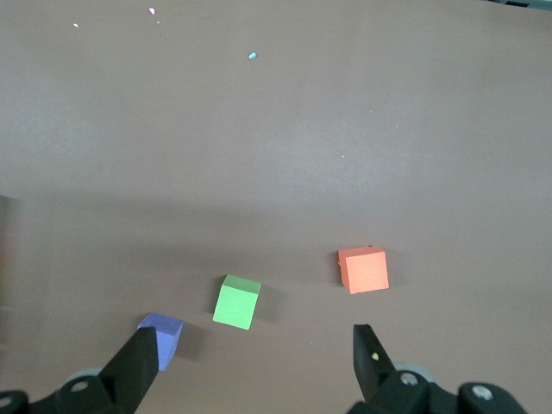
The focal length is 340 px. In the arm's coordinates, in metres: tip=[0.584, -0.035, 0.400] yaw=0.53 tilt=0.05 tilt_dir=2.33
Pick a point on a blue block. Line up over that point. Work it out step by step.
Blue block: at (167, 327)
Spot straight below the gripper: (271, 226)
Gap right in the image ≈ -0.171 m
Gap up in the image ≈ -0.159 m
Image right, in the arm's axes = (cos(yaw), sin(yaw)) = (cos(0.53), sin(0.53)) = (0.863, 0.506)
Image up, in the arm's axes = (-sin(yaw), cos(yaw)) = (-0.506, 0.863)
Move = gap right * image right + gap up * image up = -0.171 * (0.863, 0.506) + (-0.159) * (-0.506, 0.863) = (-0.067, -0.224) m
New position = tip + move = (0.584, -0.035) + (-0.067, -0.224) = (0.517, -0.259) m
Length of the move = sqrt((-0.067)^2 + (-0.224)^2) = 0.234 m
Lined up before the move (within 0.02 m)? 0.234 >= 0.02, so no
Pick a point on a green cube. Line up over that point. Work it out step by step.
Green cube: at (238, 295)
Spot straight below the gripper: (271, 226)
Gap right in the image ≈ -0.052 m
Gap up in the image ≈ -0.098 m
Image right, in the arm's axes = (cos(yaw), sin(yaw)) = (cos(0.53), sin(0.53)) = (0.863, 0.506)
Image up, in the arm's axes = (-sin(yaw), cos(yaw)) = (-0.506, 0.863)
Move = gap right * image right + gap up * image up = -0.052 * (0.863, 0.506) + (-0.098) * (-0.506, 0.863) = (0.005, -0.111) m
New position = tip + move = (0.584, -0.035) + (0.005, -0.111) = (0.589, -0.146) m
Length of the move = sqrt(0.005^2 + (-0.111)^2) = 0.111 m
Lined up before the move (within 0.02 m)? 0.111 >= 0.02, so no
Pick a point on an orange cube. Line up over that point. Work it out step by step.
Orange cube: at (363, 265)
Spot straight below the gripper: (271, 226)
Gap right in the image ≈ 0.140 m
Gap up in the image ≈ -0.053 m
Image right, in the arm's axes = (cos(yaw), sin(yaw)) = (cos(0.53), sin(0.53)) = (0.863, 0.506)
Image up, in the arm's axes = (-sin(yaw), cos(yaw)) = (-0.506, 0.863)
Move = gap right * image right + gap up * image up = 0.140 * (0.863, 0.506) + (-0.053) * (-0.506, 0.863) = (0.148, 0.025) m
New position = tip + move = (0.584, -0.035) + (0.148, 0.025) = (0.732, -0.010) m
Length of the move = sqrt(0.148^2 + 0.025^2) = 0.150 m
Lined up before the move (within 0.02 m)? 0.150 >= 0.02, so no
